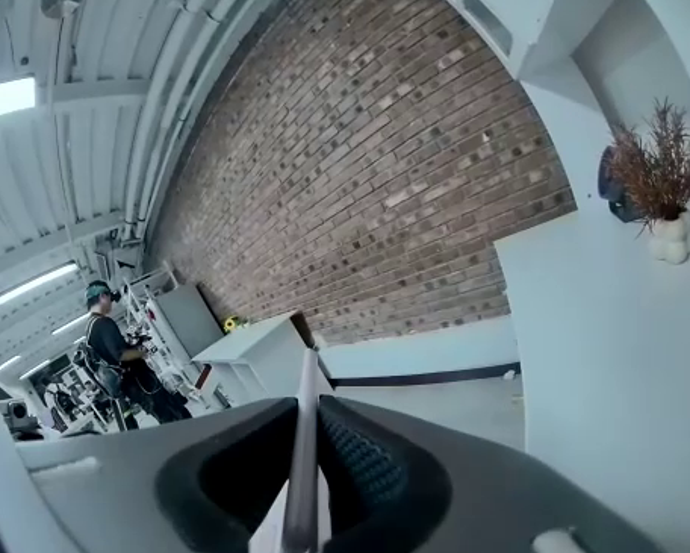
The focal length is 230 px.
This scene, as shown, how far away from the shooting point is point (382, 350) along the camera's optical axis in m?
1.500

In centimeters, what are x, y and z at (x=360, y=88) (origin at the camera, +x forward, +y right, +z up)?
(96.6, 10.3, 91.8)

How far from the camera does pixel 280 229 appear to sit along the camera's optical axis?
5.034ft

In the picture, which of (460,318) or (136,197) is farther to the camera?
(136,197)

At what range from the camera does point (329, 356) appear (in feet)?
5.843

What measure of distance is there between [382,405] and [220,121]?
2331 mm

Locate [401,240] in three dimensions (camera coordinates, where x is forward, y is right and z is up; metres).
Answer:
(1.192, 0.296, 0.189)

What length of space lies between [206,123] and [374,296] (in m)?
1.852

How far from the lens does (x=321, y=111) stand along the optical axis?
109.2 cm

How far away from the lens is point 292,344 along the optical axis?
63.45 inches

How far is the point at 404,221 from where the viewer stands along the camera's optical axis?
3.764 feet

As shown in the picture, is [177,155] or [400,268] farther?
[177,155]

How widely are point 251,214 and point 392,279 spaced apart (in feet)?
3.657

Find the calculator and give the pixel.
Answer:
(301,461)

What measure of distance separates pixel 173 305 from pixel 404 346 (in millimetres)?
2395

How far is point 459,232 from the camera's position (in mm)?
1046

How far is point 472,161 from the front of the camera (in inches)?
35.56

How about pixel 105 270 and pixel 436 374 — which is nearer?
pixel 436 374
